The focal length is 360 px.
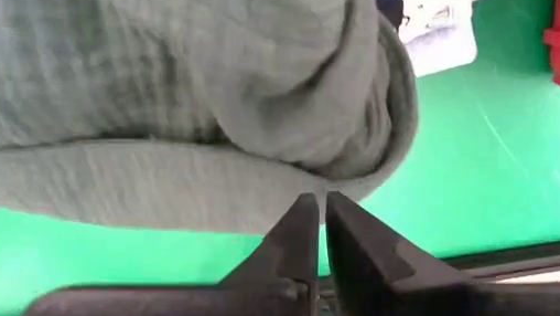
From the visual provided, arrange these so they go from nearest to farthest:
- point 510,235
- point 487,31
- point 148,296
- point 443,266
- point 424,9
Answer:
point 148,296, point 443,266, point 424,9, point 487,31, point 510,235

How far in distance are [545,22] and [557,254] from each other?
0.715ft

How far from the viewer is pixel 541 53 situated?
25.2 cm

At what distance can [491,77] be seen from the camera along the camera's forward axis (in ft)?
0.836

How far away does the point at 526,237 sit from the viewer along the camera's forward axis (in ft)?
1.068

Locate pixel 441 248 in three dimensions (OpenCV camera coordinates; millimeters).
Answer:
(144, 80, 315)

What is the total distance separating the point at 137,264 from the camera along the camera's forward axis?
280 mm

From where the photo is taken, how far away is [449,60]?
0.194 m

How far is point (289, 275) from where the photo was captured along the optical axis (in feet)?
0.200

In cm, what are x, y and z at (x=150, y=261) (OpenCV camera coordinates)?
(-10.1, 8.1, 28.0)

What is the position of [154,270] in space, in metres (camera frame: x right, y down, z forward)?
(-0.099, 0.089, 0.285)

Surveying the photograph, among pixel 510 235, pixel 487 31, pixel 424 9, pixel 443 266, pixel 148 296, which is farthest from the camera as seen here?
pixel 510 235

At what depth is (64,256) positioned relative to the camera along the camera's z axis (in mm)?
266

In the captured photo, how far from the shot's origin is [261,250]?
0.071 m

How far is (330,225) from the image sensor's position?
95mm

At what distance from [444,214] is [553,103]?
0.119 meters

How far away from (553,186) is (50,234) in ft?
1.342

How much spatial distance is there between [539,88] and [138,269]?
13.28 inches

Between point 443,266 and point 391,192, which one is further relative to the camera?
point 391,192

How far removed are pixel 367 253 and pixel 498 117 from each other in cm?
25.5

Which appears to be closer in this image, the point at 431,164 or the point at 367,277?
the point at 367,277

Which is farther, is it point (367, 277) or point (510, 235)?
point (510, 235)

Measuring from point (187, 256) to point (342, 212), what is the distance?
0.732 ft
